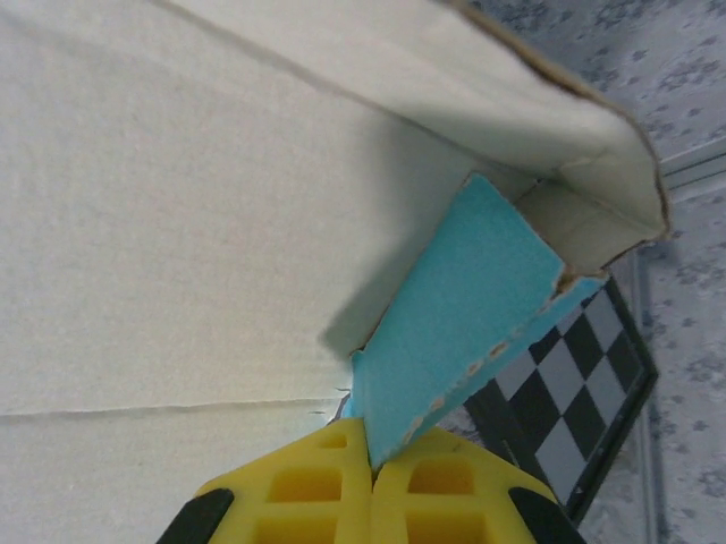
Of the point at (698, 54) and the point at (690, 286), the one nearer the lens is the point at (698, 54).
From where the picture was taken, the point at (692, 398) is about forty-eight centimetres away.
From the lens, the point at (703, 266) is about fifty-two centimetres away.
